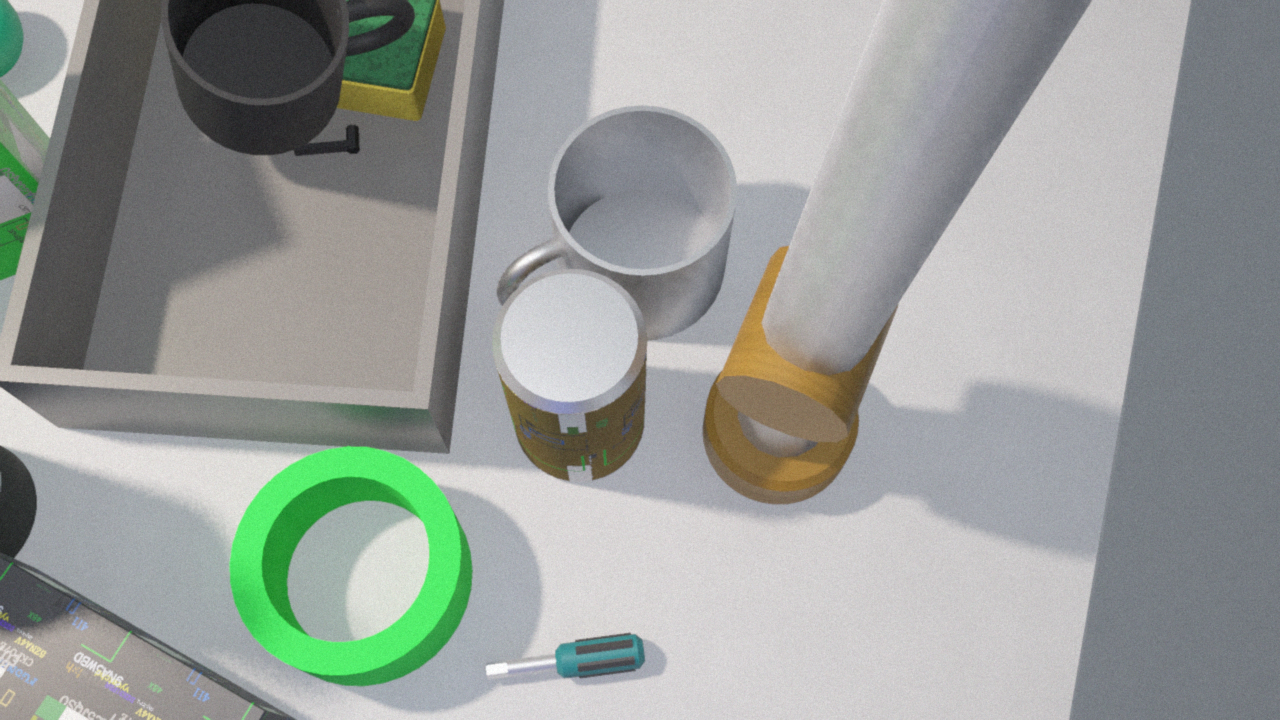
Input: Determine whether the screwdriver located at (578, 659) is located at a distance greater than 1000 millimetres from the camera. Yes or no?
Output: No.
Input: what is distance of the hex key located at (333, 146) to the camera
(Unit: mm)
Output: Maybe 711 millimetres.
Input: i need the depth for point (675, 280)
(Unit: mm)
Output: 616 millimetres.
Input: which of point (1044, 421) and the can located at (573, 372) does the camera see from farther away
Output: Point (1044, 421) is the farther one.
